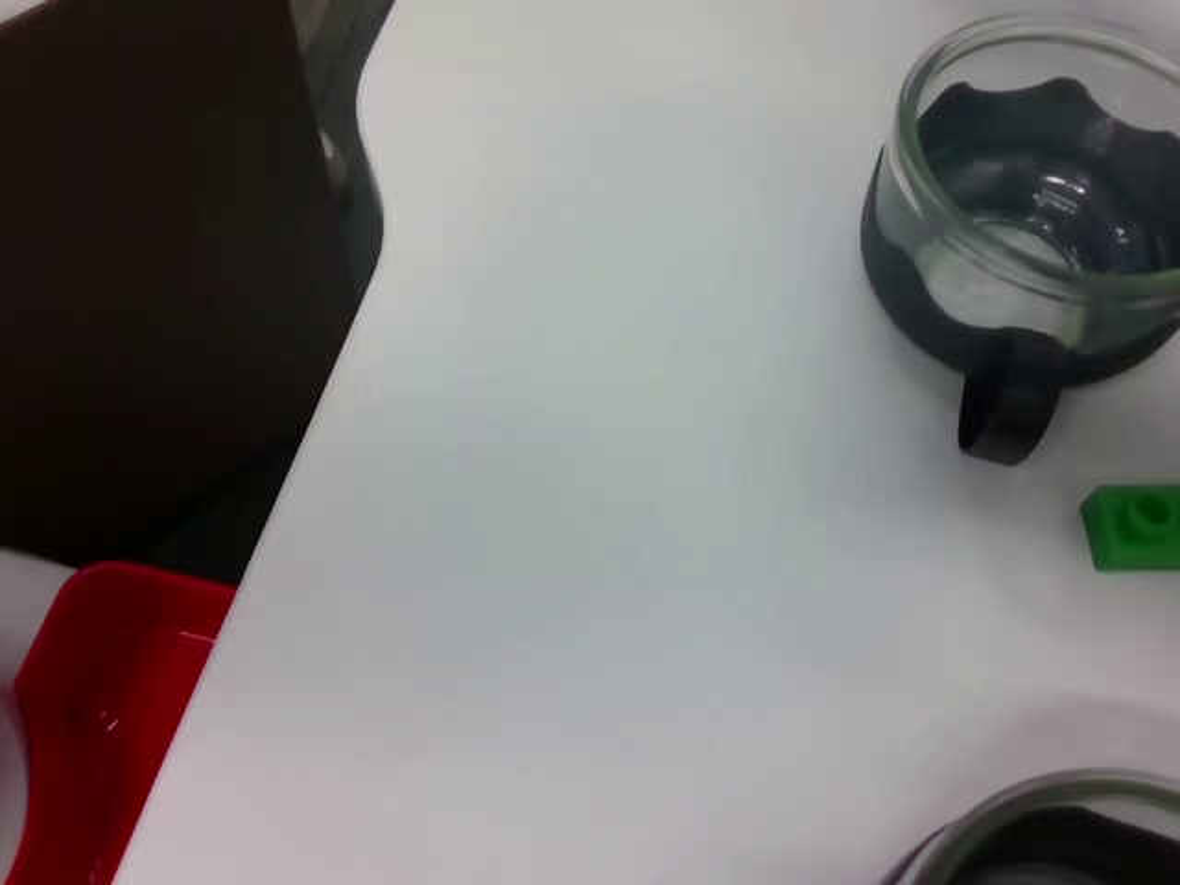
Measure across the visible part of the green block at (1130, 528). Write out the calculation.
True span: about 1.6 cm
Edge pixels: (1130, 487), (1130, 568)
Span in pixels = 568 - 487 = 81 px
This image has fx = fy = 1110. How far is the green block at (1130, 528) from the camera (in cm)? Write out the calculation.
Depth = focal length * true span / span in pixels = 1110 * 1.6 / 81 = 21.9 cm
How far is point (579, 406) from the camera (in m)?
0.245
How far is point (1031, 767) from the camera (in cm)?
21.0
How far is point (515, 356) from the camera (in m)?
0.251
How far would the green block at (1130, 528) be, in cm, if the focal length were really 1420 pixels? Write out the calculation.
Depth = focal length * true span / span in pixels = 1420 * 1.6 / 81 = 28.0 cm
